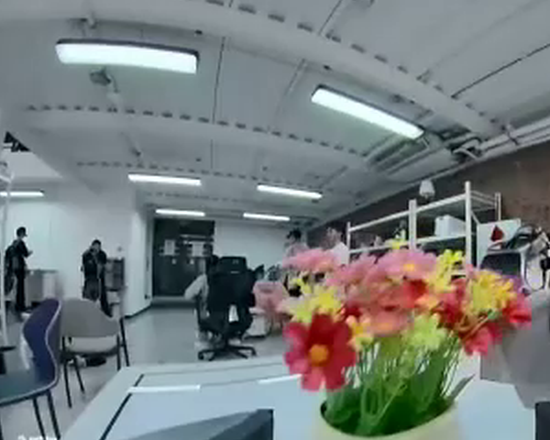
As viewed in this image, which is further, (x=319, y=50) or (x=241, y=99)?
(x=241, y=99)

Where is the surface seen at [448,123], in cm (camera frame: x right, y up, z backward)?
(207.5, 135.5, -308.3)

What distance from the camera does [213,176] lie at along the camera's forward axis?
19.750 ft

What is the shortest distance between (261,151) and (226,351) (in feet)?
10.220

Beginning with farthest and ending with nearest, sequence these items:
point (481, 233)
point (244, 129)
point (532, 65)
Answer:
point (244, 129), point (481, 233), point (532, 65)

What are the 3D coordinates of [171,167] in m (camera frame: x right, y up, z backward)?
(-2.012, 1.011, -5.816)

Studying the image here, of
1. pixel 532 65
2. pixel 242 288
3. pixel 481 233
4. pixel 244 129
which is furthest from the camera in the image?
pixel 244 129

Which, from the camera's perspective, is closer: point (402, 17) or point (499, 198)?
point (402, 17)

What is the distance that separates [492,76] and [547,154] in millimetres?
1146

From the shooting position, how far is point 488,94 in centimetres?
234.0

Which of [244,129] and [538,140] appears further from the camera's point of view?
[244,129]

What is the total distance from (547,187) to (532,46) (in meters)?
1.557

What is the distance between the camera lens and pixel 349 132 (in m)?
3.981

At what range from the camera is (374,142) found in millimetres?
4083

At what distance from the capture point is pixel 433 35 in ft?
6.412

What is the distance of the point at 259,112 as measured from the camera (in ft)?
12.534

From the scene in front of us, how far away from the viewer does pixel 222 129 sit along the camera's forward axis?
4207mm

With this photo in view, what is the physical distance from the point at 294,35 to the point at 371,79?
81.2cm

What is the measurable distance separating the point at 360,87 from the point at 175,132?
270.4cm

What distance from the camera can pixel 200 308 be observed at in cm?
315.8

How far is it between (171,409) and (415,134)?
3232 mm

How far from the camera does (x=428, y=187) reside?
3.344m

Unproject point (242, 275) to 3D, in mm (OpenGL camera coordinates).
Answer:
(-359, -589, -3133)
